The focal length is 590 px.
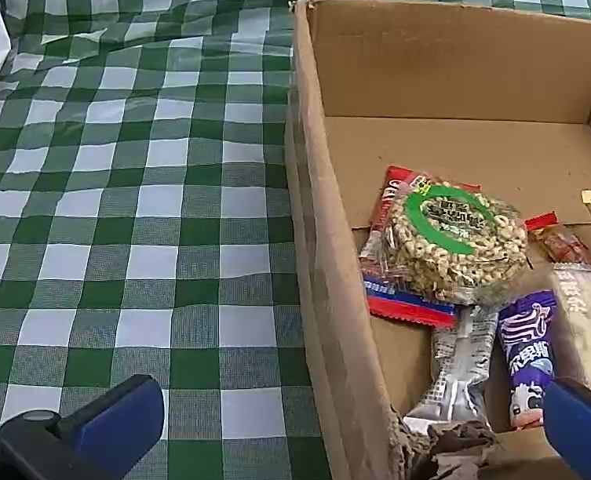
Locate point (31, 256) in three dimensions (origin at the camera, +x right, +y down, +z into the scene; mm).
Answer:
(-182, 11, 374)

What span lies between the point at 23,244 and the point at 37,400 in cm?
13.2

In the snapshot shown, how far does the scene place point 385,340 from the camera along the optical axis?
0.980 feet

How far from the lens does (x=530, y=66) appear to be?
435 mm

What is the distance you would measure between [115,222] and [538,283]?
0.930ft

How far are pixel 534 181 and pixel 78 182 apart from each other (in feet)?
1.15

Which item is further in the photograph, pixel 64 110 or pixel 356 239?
pixel 64 110

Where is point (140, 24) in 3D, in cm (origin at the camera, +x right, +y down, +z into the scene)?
(-16.7, -22.6, 57.5)

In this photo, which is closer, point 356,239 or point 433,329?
point 433,329

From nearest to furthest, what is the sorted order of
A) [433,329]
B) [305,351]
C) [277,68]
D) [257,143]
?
1. [433,329]
2. [305,351]
3. [257,143]
4. [277,68]

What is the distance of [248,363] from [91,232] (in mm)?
157

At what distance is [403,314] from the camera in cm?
30.0

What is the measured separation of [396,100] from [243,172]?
5.29 inches

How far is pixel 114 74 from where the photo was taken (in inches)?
21.03

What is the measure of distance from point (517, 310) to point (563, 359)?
0.119 feet

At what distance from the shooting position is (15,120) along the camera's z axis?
47.4 centimetres

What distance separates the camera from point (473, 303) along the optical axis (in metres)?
0.29

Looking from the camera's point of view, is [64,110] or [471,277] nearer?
[471,277]

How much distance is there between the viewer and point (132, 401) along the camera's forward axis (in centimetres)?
12.1

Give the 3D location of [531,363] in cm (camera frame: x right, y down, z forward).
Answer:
(11.5, 6.1, 26.6)

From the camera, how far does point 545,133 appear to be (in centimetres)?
46.1

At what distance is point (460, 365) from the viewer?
267 millimetres

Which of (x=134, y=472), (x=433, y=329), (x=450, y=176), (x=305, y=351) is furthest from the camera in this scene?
(x=450, y=176)
